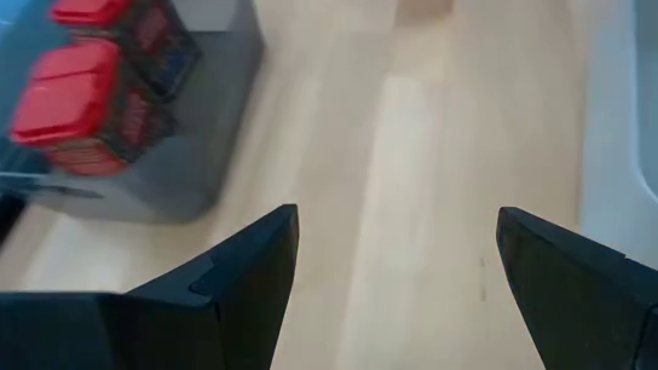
If the hand sits mid-frame, which side of it, right or left, has less room to spare because of the red blocky spice jar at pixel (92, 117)?
left

Which half of the photo should I crop off to keep the red lid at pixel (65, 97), right or left?
right

If this photo were flipped vertically, would the red lid appear on the right or left side of the gripper?
left

